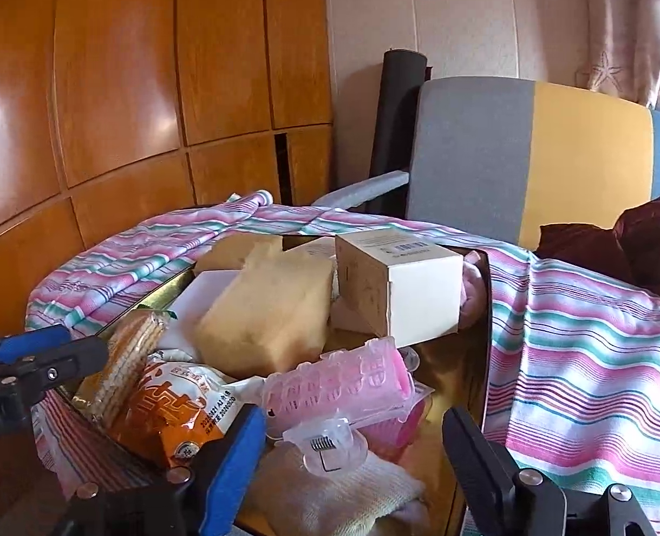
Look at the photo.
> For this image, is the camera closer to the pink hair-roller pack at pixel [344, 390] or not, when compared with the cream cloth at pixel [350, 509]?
no
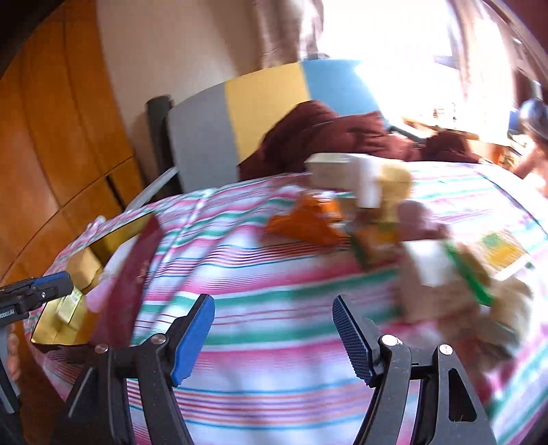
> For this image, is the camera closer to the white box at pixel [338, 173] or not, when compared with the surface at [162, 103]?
yes
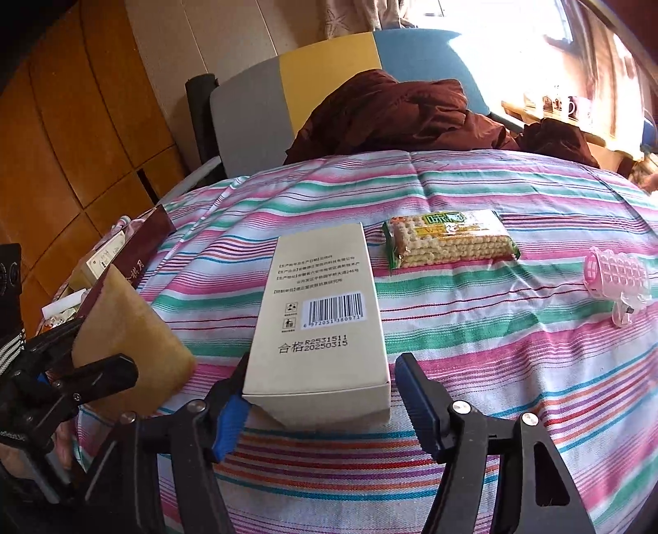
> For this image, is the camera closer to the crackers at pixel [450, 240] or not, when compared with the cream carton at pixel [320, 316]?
no
